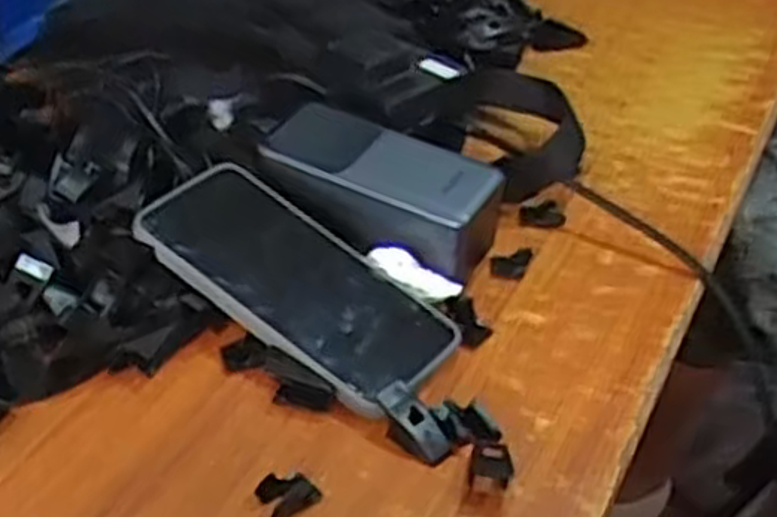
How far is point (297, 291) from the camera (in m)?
0.511
